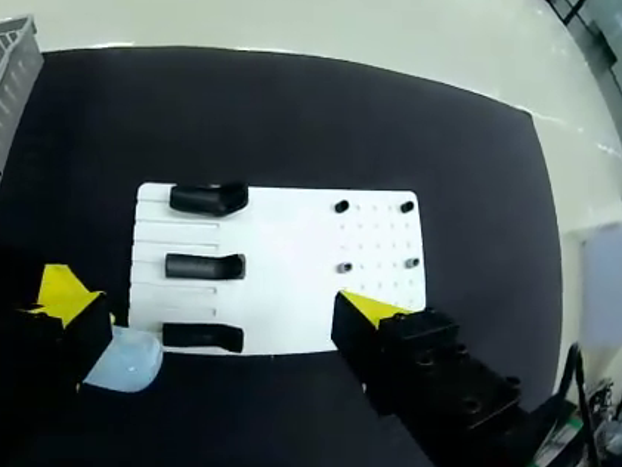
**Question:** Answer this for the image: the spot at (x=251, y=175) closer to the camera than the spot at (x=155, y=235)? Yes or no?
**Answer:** no

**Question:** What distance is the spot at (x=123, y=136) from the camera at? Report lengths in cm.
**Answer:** 26.7 centimetres

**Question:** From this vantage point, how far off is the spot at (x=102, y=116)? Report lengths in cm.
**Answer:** 26.3 centimetres

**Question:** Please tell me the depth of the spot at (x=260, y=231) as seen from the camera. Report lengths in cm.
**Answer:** 28.6 centimetres

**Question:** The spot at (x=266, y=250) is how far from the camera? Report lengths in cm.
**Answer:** 28.5 centimetres

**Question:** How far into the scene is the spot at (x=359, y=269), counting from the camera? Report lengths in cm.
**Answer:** 30.8 centimetres

